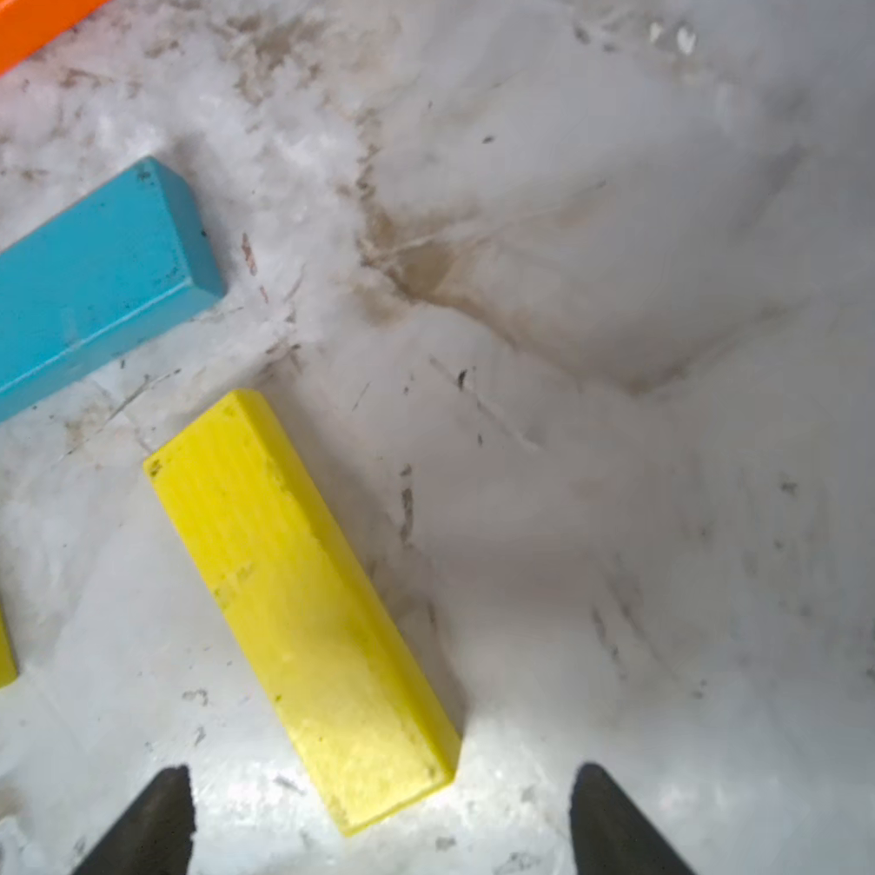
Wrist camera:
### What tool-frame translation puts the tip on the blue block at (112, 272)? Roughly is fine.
Left: 2 in, up: 3 in and forward: 3 in.

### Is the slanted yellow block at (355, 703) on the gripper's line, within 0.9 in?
Yes.

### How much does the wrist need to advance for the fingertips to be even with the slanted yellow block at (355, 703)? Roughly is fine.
Roughly 1 in.

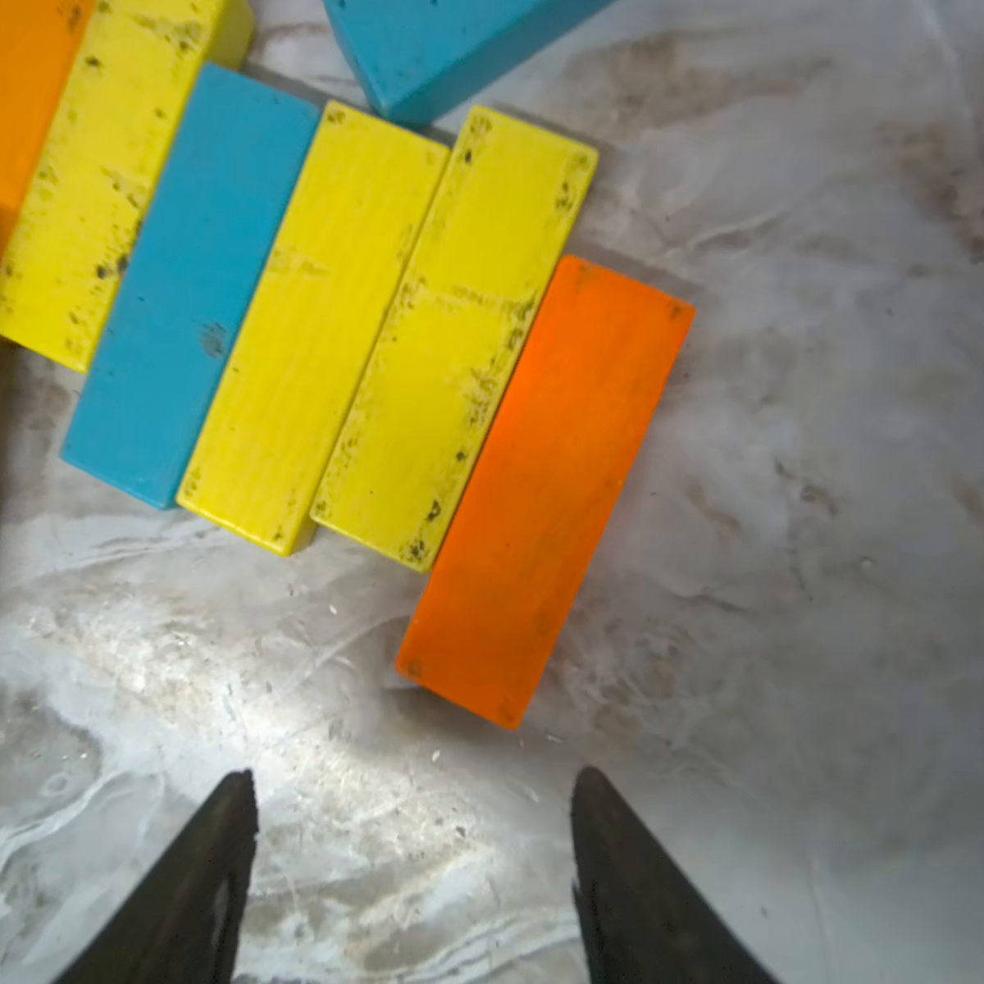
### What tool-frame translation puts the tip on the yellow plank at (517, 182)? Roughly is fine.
Right: 1 in, up: 4 in and forward: 3 in.

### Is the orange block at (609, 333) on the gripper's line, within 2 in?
No.

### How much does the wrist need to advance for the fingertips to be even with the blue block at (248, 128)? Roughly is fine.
Roughly 3 in.

